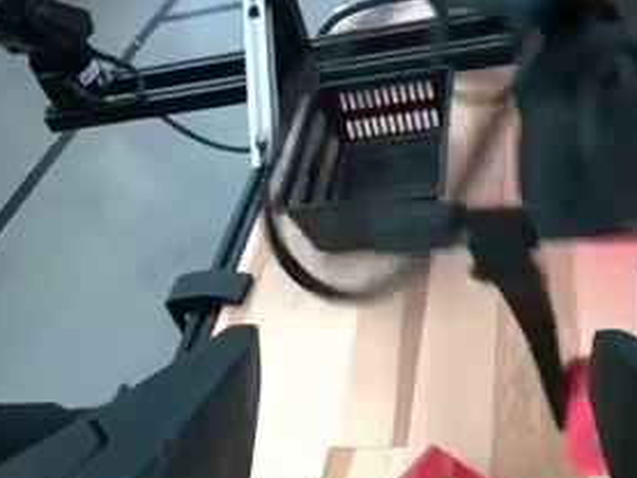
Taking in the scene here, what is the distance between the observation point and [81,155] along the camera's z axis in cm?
261.9

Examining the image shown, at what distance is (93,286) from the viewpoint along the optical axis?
79.80 inches

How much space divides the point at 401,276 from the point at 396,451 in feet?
0.419

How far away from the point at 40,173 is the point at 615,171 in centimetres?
258.7

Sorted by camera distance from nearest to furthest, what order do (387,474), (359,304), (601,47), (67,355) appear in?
(601,47)
(387,474)
(359,304)
(67,355)

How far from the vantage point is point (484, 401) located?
0.394m

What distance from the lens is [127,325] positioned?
1.862 m

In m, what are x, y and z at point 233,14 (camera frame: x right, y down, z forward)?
(-0.347, -0.926, 3.082)

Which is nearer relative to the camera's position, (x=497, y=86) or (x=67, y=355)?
(x=497, y=86)

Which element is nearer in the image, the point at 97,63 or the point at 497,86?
the point at 497,86

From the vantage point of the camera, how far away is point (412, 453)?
38.3 cm

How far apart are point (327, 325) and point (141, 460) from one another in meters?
0.405

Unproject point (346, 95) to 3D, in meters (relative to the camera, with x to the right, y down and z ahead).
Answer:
(0.023, -0.115, 0.597)

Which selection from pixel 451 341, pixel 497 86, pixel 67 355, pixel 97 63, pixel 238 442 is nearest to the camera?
pixel 238 442

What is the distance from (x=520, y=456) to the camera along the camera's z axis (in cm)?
36.3

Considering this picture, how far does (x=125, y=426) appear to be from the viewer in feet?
0.242

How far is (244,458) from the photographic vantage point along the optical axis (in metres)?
0.097

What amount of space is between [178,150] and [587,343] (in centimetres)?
216.2

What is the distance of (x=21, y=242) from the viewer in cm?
229.0

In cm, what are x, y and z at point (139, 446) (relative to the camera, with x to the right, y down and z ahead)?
(-1.6, 1.9, 6.9)

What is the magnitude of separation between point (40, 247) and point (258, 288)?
190.3 cm

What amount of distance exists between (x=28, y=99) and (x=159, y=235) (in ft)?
4.324

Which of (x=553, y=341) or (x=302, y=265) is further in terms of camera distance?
(x=302, y=265)
